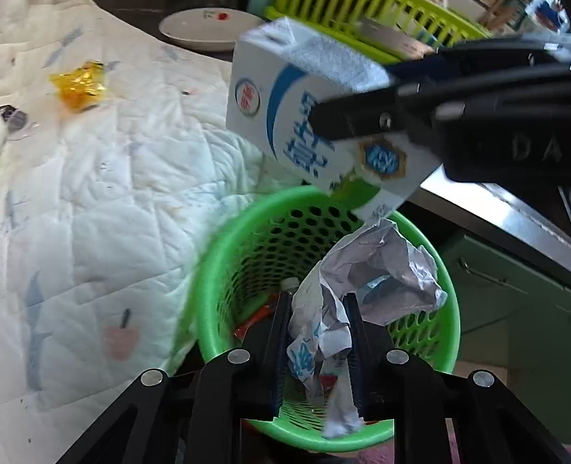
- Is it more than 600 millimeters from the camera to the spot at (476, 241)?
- No.
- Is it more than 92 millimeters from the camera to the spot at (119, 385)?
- Yes.
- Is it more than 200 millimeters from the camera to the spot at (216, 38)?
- Yes.
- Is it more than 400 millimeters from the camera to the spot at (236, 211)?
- No.
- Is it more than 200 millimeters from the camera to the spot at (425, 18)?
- Yes.
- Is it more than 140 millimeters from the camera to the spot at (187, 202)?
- Yes.
